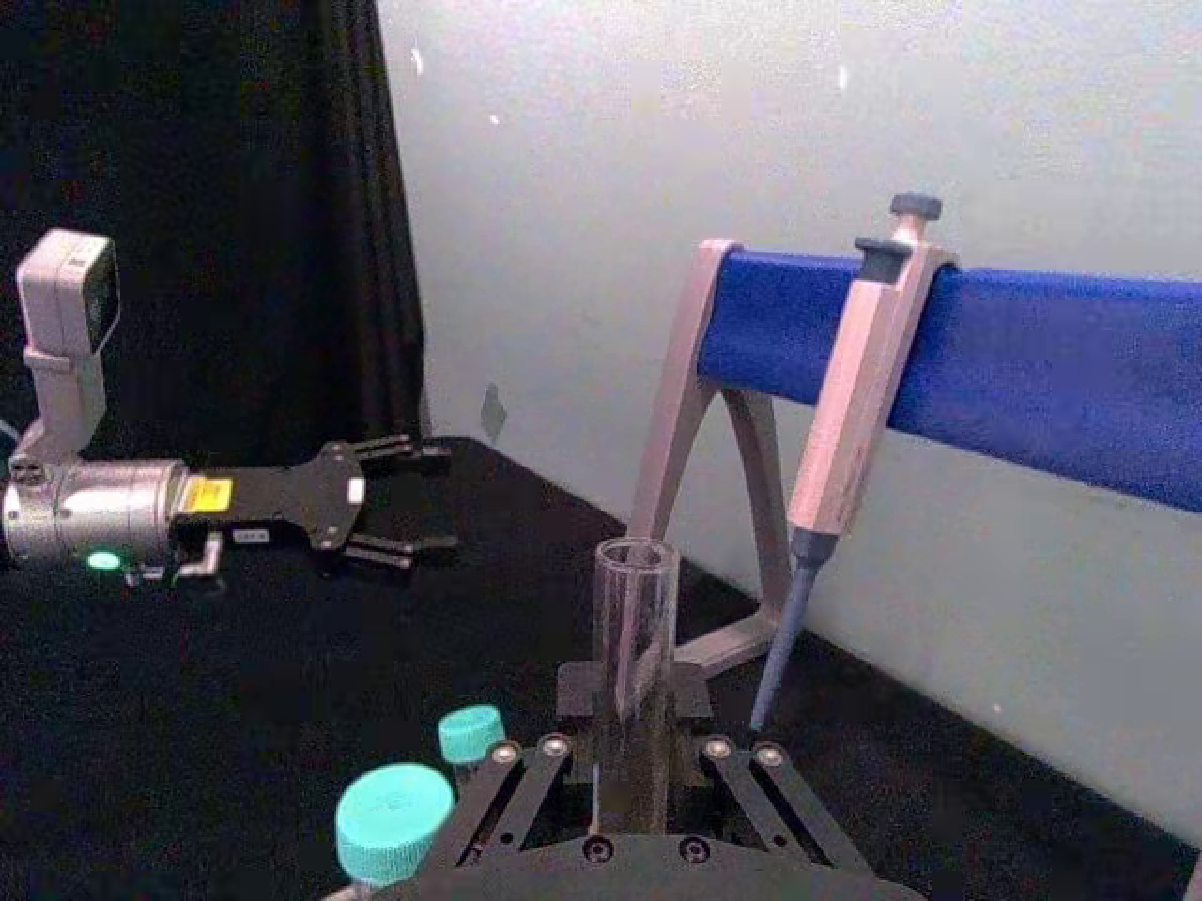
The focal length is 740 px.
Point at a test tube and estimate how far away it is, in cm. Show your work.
Pixel: (635, 721)
Edges: (600, 684), (669, 686)
Size in pixels = √((669 − 600)² + (686 − 684)²) = 69 px
Actual size ≈ 1.3 cm
Depth = focal length × actual size ÷ size in pixels = 740 × 1.3 ÷ 69 = 13.9 cm
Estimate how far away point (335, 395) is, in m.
1.041
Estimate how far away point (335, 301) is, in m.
1.008
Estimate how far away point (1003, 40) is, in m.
0.355
